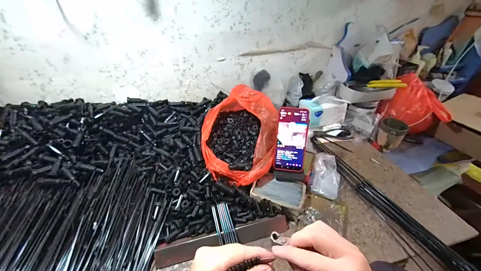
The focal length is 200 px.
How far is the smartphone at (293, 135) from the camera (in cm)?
52.2
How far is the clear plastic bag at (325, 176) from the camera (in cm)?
55.5
